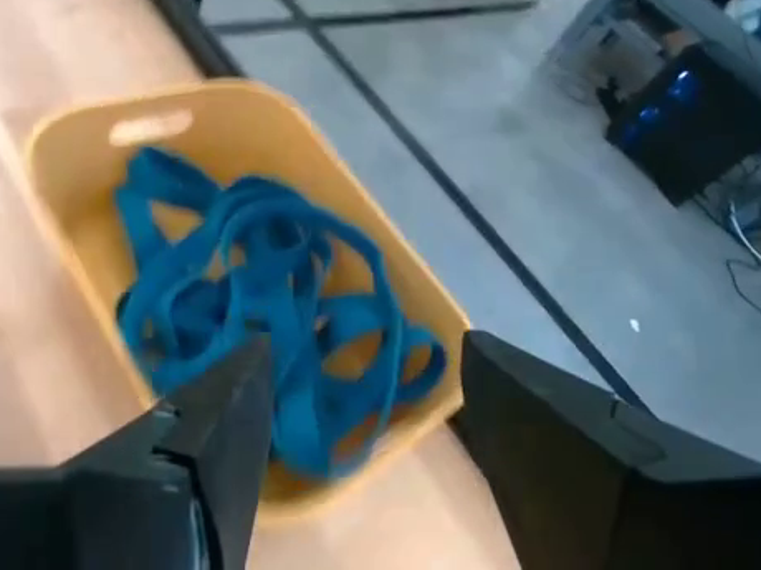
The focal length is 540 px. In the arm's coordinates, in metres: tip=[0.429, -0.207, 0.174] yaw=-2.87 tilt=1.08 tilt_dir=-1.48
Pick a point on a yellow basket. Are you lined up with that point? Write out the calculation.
Yellow basket: at (224, 123)
Going straight down, the gripper lands at: (207, 550)
Error right in the image ≈ -0.030 m (measured in the arm's xy plane; from this camera angle, the point appears right of the landing spot)
Error up in the image ≈ 0.201 m
Image right, in the arm's axes = (cos(yaw), sin(yaw)) = (cos(-2.87), sin(-2.87)) = (-0.963, -0.268)
Image up, in the arm's axes = (-sin(yaw), cos(yaw)) = (0.268, -0.963)
Move = error right · image right + error up · image up = -0.030 · (-0.963, -0.268) + 0.201 · (0.268, -0.963) = (0.083, -0.186) m
Target = tip + move = (0.429, -0.207) + (0.083, -0.186) = (0.512, -0.393) m
Distance to move = √(0.083² + (-0.186)²) = 0.204 m
Lined up (within 0.02 m)? 0.204 ≥ 0.02, so no
